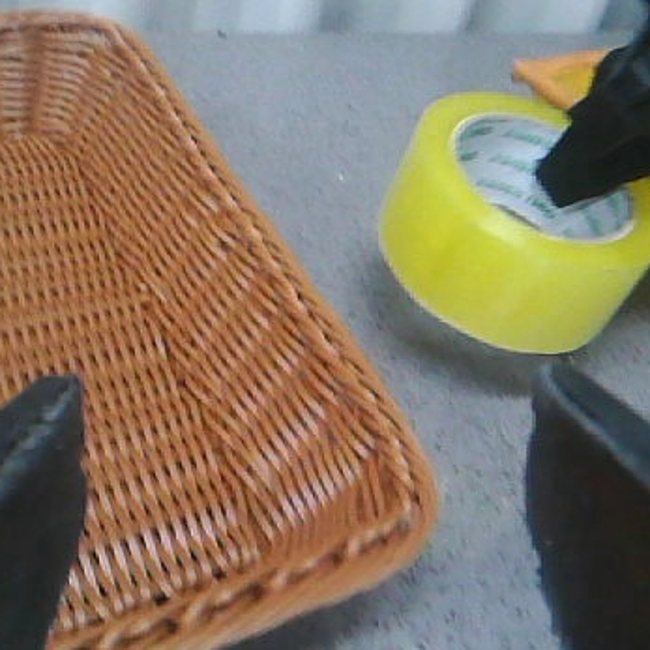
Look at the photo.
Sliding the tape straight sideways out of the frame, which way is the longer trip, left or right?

Left.

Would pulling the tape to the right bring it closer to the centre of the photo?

No.

